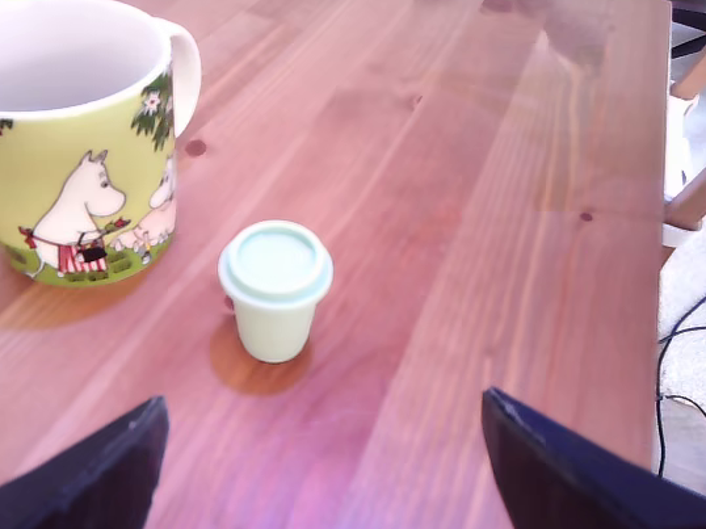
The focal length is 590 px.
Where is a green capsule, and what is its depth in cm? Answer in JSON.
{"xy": [276, 289], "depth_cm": 17.9}
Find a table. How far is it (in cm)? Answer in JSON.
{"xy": [465, 221], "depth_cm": 26.9}
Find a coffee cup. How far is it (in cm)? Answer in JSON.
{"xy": [53, 130], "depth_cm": 17.1}
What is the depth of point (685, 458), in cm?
102.1
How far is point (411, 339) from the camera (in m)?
0.222
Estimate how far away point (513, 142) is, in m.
0.315
